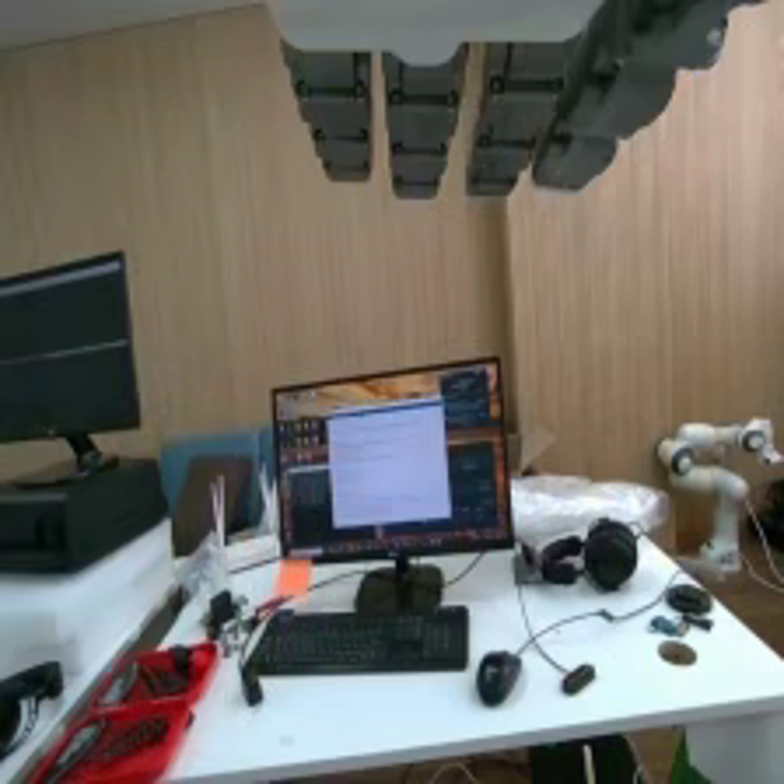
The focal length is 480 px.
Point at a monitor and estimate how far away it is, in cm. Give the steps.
Location: (400, 467)
Edges: (281, 495), (505, 479)
Apparent span = √((505 - 281)² + (495 - 479)²) = 225 px
True span ≈ 51.3 cm
Depth = focal length × true span / apparent span = 480 × 51.3 / 225 = 109.4 cm
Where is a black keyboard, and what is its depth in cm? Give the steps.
Location: (320, 642)
Edges: (260, 644), (466, 638)
Apparent span = √((466 - 260)² + (644 - 638)²) = 206 px
True span ≈ 42.3 cm
Depth = focal length × true span / apparent span = 480 × 42.3 / 206 = 98.6 cm
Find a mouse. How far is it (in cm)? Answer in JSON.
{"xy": [498, 670], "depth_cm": 79.7}
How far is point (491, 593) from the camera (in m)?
1.065
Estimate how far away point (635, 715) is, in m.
0.722
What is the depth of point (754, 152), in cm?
243.5
